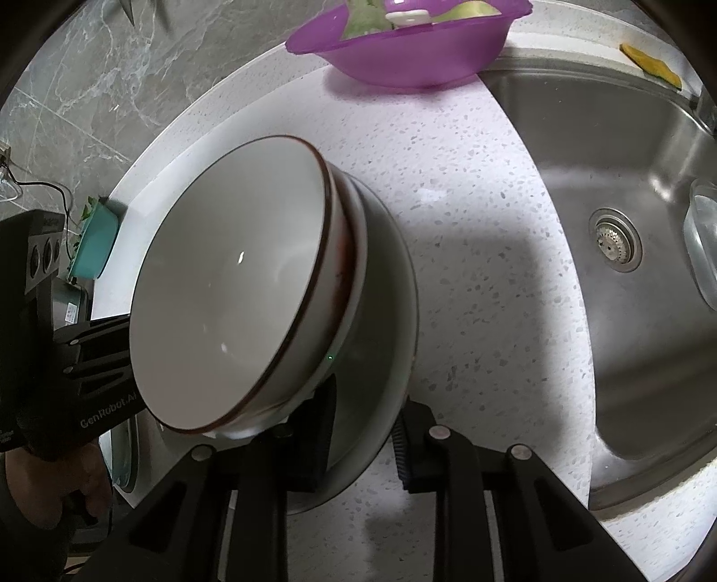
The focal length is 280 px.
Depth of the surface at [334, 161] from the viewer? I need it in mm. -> 185 mm
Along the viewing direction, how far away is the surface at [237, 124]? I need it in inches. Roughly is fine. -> 11 in
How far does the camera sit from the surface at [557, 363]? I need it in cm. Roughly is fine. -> 10 cm
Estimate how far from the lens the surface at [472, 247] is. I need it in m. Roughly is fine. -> 0.13 m
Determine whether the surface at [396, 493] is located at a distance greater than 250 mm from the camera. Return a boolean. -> false
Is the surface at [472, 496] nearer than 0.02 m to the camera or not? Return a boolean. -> false
